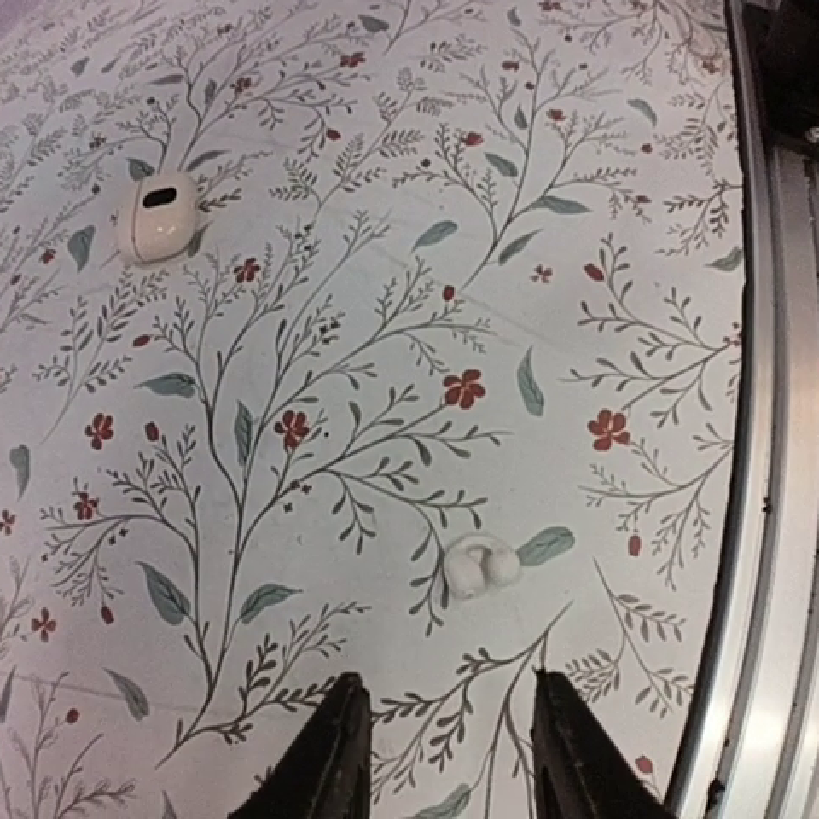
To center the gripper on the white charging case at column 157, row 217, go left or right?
left
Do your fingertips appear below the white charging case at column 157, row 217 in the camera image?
yes
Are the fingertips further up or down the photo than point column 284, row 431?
down
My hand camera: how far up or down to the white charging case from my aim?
up 6.0 centimeters
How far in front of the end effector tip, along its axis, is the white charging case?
20.8 centimeters
